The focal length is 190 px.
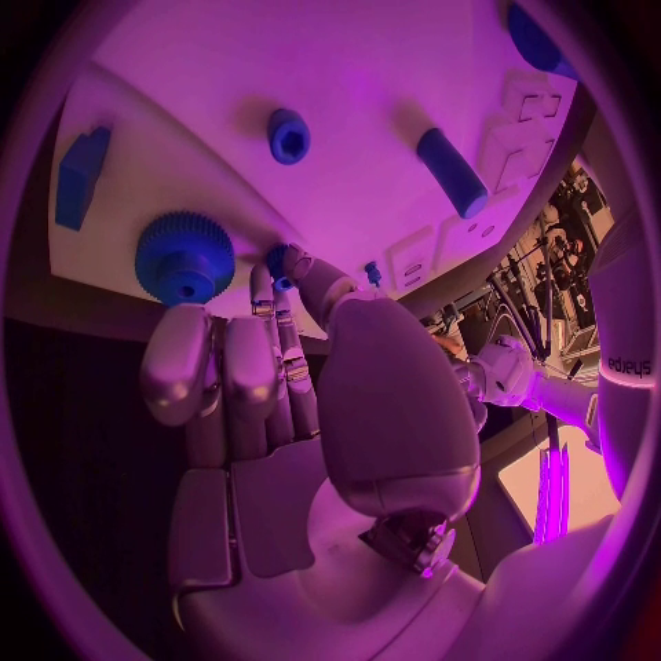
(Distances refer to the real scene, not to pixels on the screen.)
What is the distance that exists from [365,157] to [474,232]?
0.20 meters

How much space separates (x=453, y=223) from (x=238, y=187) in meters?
0.19

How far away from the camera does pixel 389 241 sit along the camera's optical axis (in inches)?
6.22

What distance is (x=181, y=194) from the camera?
0.205 feet

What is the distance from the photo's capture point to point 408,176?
0.287 ft

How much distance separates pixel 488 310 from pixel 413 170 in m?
1.62

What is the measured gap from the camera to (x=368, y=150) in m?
0.07

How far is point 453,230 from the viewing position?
15.8cm

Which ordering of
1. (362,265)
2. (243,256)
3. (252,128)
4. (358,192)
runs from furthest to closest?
(362,265)
(243,256)
(358,192)
(252,128)

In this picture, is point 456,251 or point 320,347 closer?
point 456,251

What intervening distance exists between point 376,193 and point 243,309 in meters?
0.14

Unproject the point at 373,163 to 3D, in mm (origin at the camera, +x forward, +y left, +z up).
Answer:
(76, -24, 66)

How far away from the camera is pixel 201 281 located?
0.292 feet

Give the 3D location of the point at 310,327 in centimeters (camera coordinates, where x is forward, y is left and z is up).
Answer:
(27.3, 2.2, 0.4)

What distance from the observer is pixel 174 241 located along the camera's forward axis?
2.77 inches

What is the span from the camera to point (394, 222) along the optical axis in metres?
0.13

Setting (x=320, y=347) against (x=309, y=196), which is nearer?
(x=309, y=196)

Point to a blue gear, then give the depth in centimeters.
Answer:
(183,256), 7.7 centimeters
